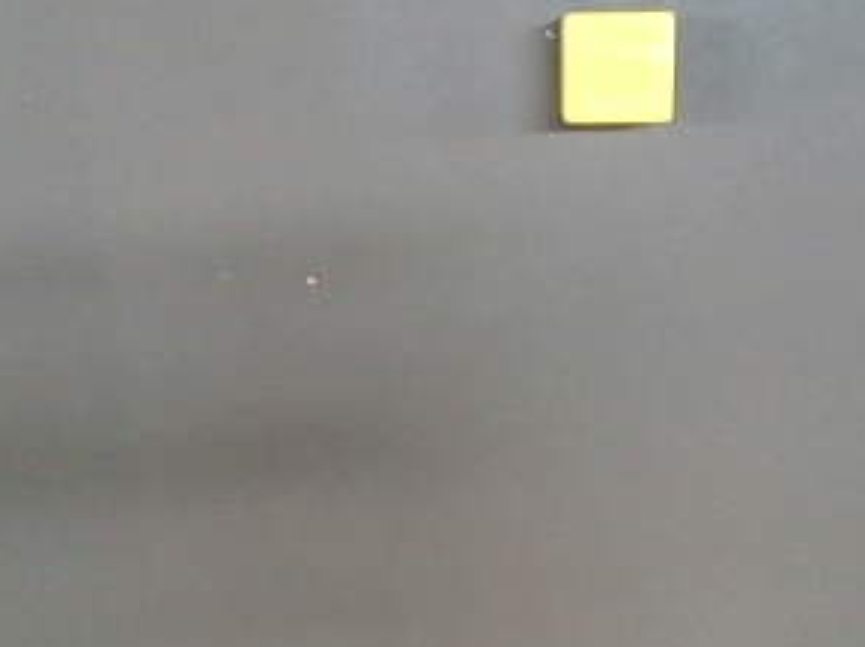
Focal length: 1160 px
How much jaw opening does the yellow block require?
around 50 millimeters
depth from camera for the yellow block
around 527 millimeters
